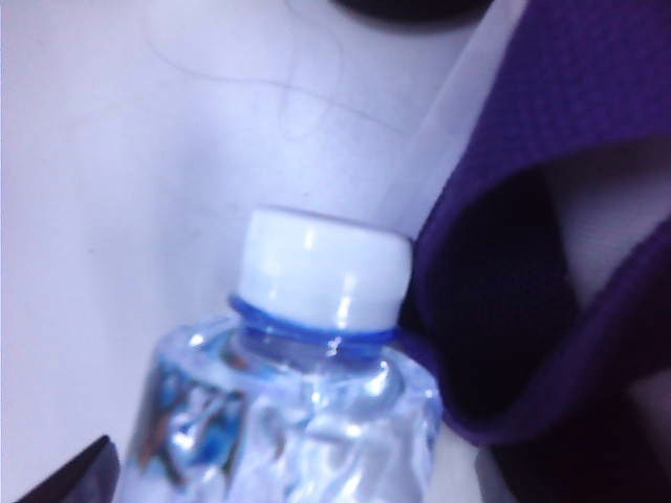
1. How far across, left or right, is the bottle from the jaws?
left 0.001 m
